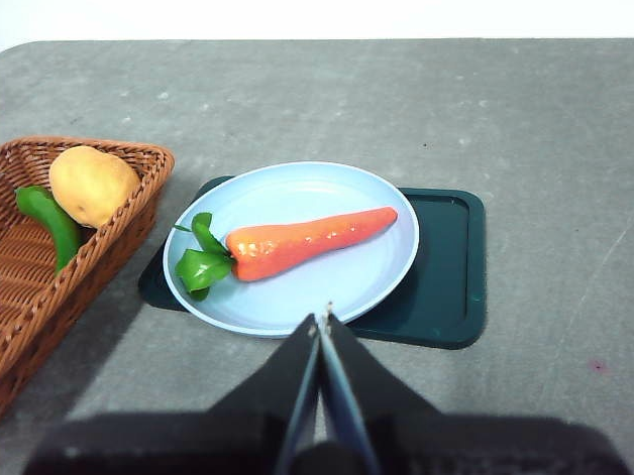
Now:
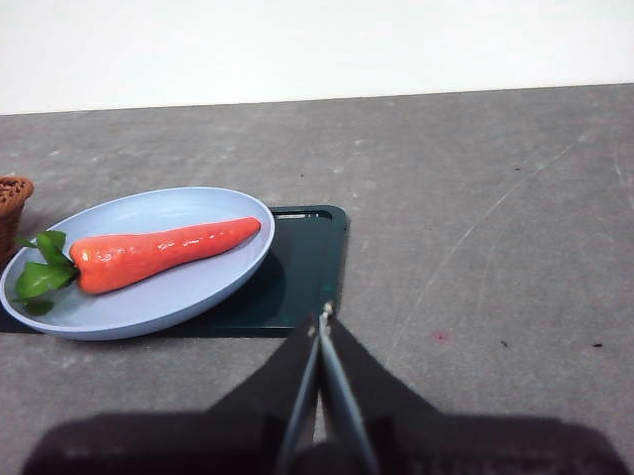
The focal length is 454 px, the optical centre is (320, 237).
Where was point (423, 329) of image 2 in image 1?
[579, 355]
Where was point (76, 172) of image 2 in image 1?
[190, 123]
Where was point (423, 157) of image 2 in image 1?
[561, 131]
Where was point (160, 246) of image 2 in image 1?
[306, 239]
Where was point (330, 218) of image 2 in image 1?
[467, 208]
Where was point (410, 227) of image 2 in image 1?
[554, 225]
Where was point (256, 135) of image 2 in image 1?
[368, 86]
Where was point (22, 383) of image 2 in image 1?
[194, 366]
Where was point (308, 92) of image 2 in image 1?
[420, 29]
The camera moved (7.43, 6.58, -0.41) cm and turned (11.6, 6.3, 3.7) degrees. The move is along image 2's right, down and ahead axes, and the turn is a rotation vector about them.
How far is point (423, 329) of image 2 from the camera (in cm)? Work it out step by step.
Match in image 1: (579, 355)
Lens distortion: small
Corrected for the turn = (579, 355) rotated by (-11.6, -6.3, -3.7) degrees = (542, 434)
Parallax in x = 542 − 423 = 119 px
Pixels from centre = 542 − 320 = 222 px
Depth = (focal length × move right − pixels from centre × move ahead) ÷ parallax = (454 × 7.43 − 222 × (-0.41)) ÷ 119 = (3373.22 − (-91.02)) ÷ 119 = 3464.24 ÷ 119 = 29.1 cm
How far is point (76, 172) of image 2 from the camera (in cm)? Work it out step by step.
Match in image 1: (190, 123)
Lens distortion: small
Corrected for the turn = (190, 123) rotated by (-11.6, -6.3, -3.7) degrees = (134, 225)
Parallax in x = 134 − 76 = 58 px
Pixels from centre = 134 − 320 = -186 px
Depth = (focal length × move right − pixels from centre × move ahead) ÷ parallax = (454 × 7.43 − (-186) × (-0.41)) ÷ 58 = (3373.22 − 76.26) ÷ 58 = 3296.96 ÷ 58 = 56.8 cm
